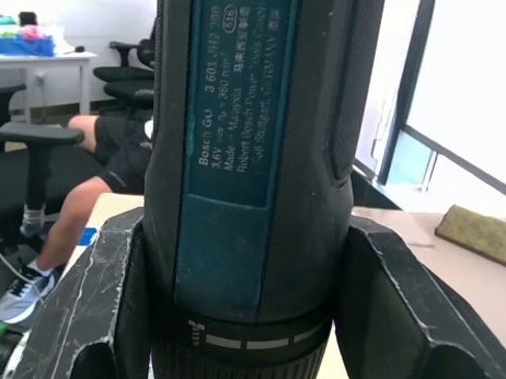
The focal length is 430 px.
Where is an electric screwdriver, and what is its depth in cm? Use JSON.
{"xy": [262, 90], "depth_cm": 6.0}
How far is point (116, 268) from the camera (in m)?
0.066
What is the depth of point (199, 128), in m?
0.064
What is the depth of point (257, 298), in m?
0.071
